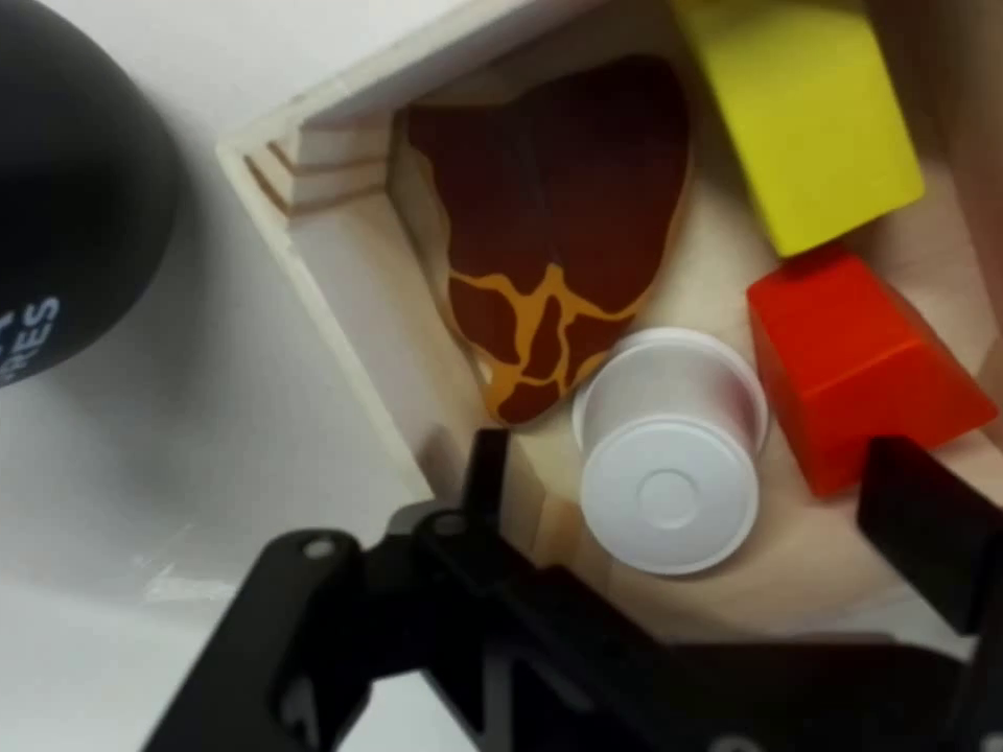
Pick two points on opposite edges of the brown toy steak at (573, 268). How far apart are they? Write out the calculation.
Actual size ≈ 6.3 cm
Edge pixels: (532, 90), (596, 364)
Size in pixels = √((596 − 532)² + (364 − 90)²) = 281 px
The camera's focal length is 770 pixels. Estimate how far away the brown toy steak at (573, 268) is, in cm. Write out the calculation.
Depth = focal length × actual size / size in pixels = 770 × 6.3 / 281 = 17.3 cm
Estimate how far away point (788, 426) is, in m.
0.173
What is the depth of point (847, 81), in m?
0.143
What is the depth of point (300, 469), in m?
0.228
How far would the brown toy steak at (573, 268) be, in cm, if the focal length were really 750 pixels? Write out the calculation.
Depth = focal length × actual size / size in pixels = 750 × 6.3 / 281 = 16.8 cm
